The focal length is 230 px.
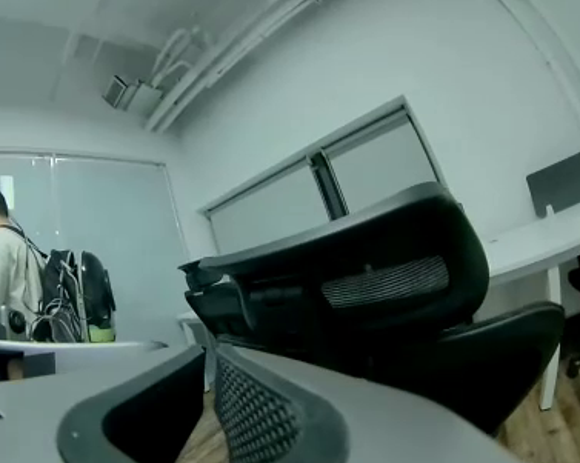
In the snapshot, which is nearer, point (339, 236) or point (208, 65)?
point (339, 236)

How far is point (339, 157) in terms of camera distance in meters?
1.85

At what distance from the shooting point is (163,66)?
1.75 meters

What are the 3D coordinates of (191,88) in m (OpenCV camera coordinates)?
(-0.861, -1.396, 1.894)

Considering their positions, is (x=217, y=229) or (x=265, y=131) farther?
(x=217, y=229)

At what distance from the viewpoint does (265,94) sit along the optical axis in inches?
74.35

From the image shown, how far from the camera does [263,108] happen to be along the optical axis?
191.2cm

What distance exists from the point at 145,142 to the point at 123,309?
174.1cm

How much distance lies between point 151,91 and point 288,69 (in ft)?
4.54

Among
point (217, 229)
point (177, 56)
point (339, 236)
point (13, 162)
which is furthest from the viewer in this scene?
point (217, 229)

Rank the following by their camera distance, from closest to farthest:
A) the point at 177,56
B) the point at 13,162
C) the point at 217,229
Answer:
1. the point at 13,162
2. the point at 177,56
3. the point at 217,229

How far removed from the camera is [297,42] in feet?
5.57

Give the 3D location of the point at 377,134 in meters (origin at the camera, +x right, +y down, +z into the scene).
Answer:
(0.668, -0.697, 1.706)

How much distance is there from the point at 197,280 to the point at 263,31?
1959 mm

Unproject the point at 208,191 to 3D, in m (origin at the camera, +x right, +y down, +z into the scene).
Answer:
(-0.824, -0.422, 2.288)

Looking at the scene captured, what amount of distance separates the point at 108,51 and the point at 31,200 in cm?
198.2

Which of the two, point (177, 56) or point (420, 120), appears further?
point (177, 56)

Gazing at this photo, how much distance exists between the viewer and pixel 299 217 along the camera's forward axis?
2002 millimetres

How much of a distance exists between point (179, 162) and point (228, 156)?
2.284 feet

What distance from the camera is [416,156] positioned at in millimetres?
1611

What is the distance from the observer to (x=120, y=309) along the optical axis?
1455mm

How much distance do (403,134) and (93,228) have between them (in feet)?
8.09

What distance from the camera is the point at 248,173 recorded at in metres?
2.04
